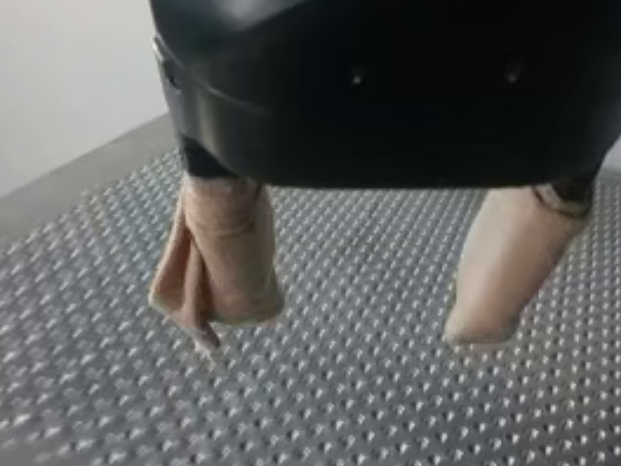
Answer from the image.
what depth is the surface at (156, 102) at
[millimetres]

approx. 1558 millimetres

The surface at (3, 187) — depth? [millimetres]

approx. 1857 millimetres

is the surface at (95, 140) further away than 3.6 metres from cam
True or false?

false

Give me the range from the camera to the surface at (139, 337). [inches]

approx. 18.8 inches

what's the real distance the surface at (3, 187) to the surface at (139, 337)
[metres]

approx. 1.545 metres

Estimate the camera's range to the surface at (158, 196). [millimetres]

approx. 655 millimetres

